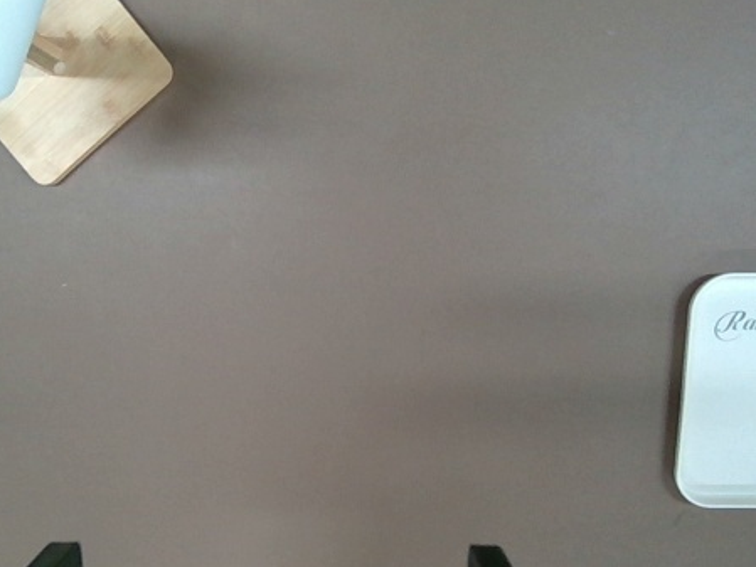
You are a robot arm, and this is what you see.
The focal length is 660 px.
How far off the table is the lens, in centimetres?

60 cm

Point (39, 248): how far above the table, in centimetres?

0 cm

